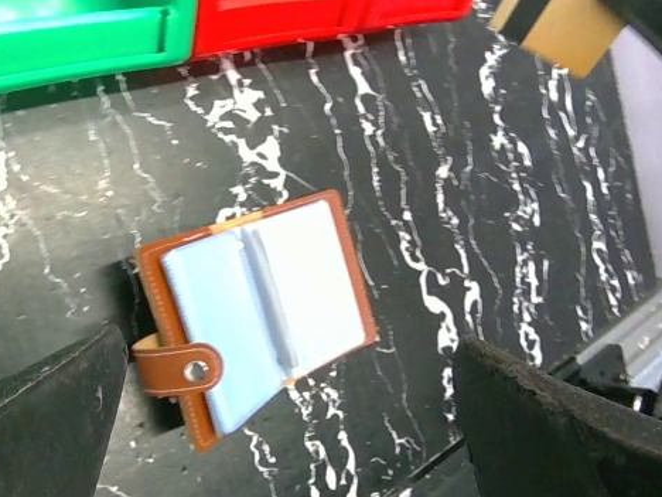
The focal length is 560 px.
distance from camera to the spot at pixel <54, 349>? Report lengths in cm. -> Around 25.0 centimetres.
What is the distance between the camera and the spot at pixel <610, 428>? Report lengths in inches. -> Approximately 3.3 inches.
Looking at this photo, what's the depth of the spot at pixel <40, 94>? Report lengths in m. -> Its depth is about 0.258 metres.
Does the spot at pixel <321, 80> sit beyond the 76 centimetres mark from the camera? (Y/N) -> N
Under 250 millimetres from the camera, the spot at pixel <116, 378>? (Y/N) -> Y
